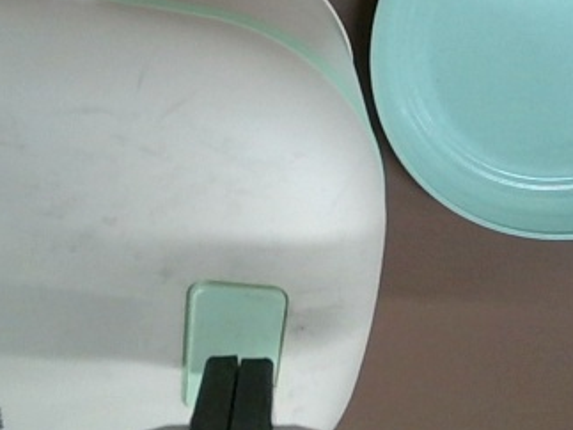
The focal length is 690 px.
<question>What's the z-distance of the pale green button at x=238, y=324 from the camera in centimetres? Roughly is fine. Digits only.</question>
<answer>18</answer>
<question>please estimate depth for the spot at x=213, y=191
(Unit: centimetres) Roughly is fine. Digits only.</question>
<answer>16</answer>
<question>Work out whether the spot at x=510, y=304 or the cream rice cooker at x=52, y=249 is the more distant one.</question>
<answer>spot at x=510, y=304</answer>
